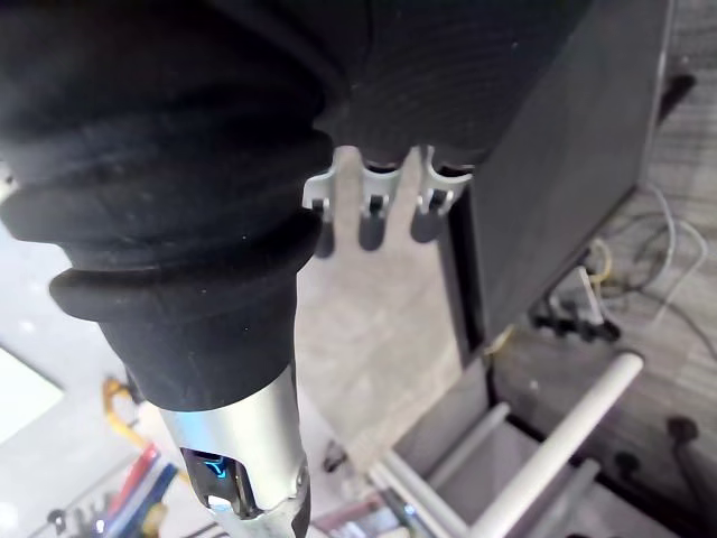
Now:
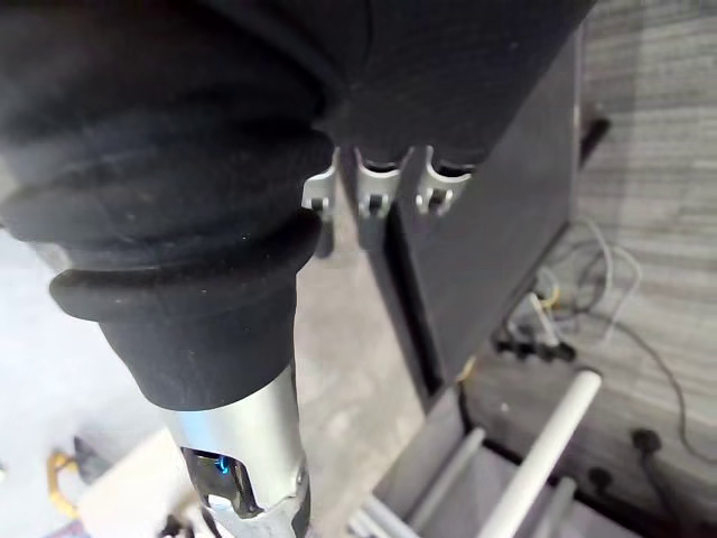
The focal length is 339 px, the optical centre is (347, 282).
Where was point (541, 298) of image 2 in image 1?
[591, 273]
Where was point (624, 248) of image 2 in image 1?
[691, 222]
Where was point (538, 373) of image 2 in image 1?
[576, 352]
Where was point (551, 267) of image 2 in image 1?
[607, 239]
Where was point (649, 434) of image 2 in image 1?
[686, 423]
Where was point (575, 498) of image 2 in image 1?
[597, 480]
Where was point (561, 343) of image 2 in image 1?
[606, 322]
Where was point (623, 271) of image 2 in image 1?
[686, 248]
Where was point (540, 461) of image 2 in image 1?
[568, 436]
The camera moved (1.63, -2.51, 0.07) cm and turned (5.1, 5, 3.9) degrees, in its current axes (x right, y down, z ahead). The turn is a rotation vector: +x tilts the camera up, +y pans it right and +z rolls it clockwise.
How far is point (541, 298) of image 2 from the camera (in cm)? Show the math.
In image 1: (591, 273)
Lens distortion: small
With the camera's turn undone = (591, 273) rotated by (-5.1, -5, -3.9) degrees = (548, 288)
Disparity in y = 288 - 298 = -10 px
Pixels from centre = 288 - 282 = 6 px
Depth = (focal length * move down - pixels from centre * move ahead) / disparity = (339 * (-2.51) - 6 * 0.07) / (-10) = (-850.89 - 0.42) / (-10) = -851.31 / (-10) = 85.1 cm
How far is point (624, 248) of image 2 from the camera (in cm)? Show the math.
In image 1: (691, 222)
Lens distortion: too large to triangulate
Depth ~ 66.7 cm
